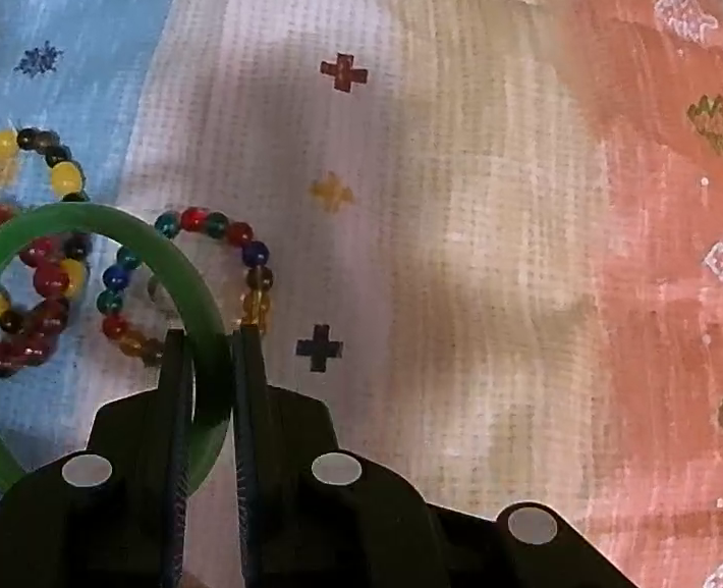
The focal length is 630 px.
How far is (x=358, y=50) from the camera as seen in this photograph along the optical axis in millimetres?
252

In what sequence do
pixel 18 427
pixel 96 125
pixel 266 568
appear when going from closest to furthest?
pixel 266 568 → pixel 18 427 → pixel 96 125

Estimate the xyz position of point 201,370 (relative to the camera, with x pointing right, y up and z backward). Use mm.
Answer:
(-30, -15, -116)

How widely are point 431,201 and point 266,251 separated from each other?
0.07 m

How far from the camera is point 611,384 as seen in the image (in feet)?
0.74

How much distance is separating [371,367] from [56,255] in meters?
0.12

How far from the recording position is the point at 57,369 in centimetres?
20.4

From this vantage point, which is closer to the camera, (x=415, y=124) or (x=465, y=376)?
(x=465, y=376)

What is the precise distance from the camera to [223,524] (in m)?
0.20

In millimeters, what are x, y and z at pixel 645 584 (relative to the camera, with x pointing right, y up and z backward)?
(112, -111, -202)

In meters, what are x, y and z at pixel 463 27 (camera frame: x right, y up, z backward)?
(0.050, 0.116, -0.262)

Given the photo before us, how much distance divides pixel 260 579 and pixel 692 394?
0.702 ft

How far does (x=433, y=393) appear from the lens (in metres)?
0.21

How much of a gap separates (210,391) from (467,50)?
0.20m

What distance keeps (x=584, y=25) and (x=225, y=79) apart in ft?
0.57

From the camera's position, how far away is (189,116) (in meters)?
0.23

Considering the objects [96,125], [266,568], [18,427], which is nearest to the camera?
[266,568]

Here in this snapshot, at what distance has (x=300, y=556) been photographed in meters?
0.07

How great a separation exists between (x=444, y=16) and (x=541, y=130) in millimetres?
68

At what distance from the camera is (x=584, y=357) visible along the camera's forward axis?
22.7cm

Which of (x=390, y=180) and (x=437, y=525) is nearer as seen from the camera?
(x=437, y=525)

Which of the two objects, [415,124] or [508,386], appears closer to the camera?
[508,386]

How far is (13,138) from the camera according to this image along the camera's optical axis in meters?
0.23
